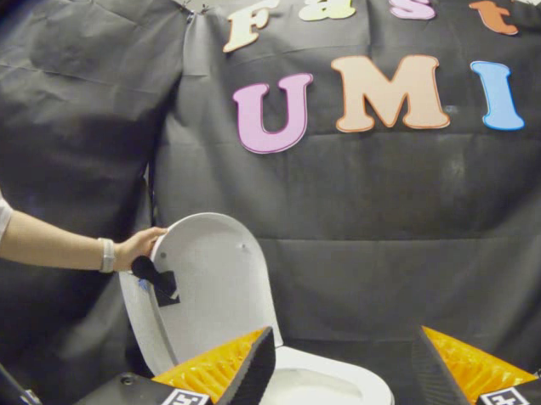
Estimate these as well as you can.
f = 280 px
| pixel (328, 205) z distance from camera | 791 millimetres |
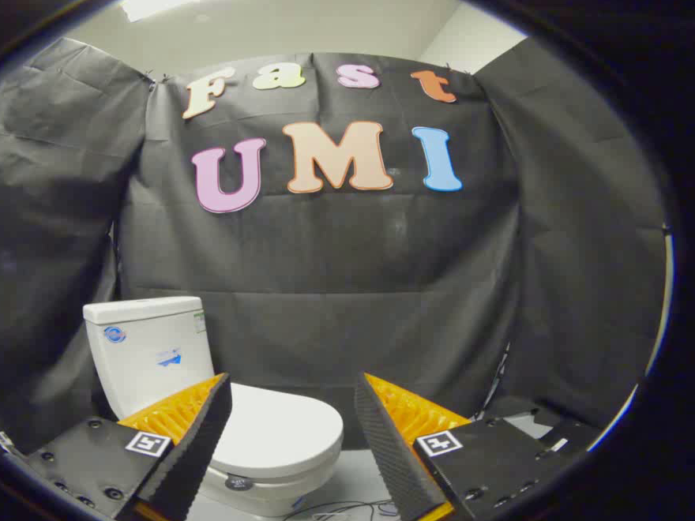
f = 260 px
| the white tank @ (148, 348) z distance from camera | 421 millimetres |
